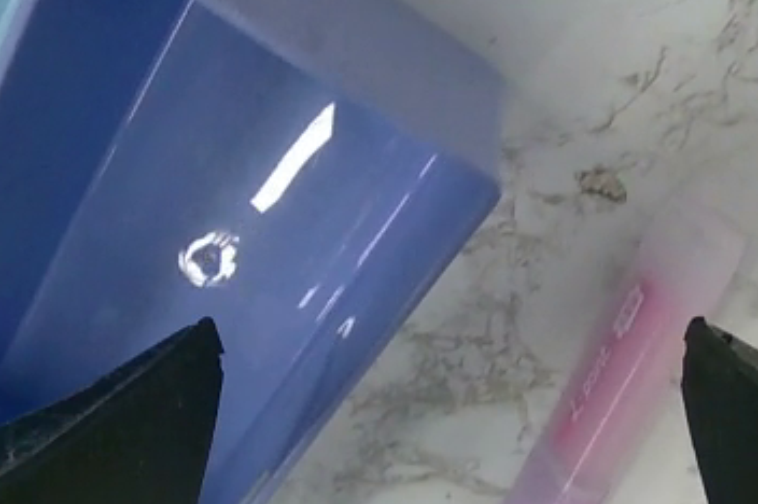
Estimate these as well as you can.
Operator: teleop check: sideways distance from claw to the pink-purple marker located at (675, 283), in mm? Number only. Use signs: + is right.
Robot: +50
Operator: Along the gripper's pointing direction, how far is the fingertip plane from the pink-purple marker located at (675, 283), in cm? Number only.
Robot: 3
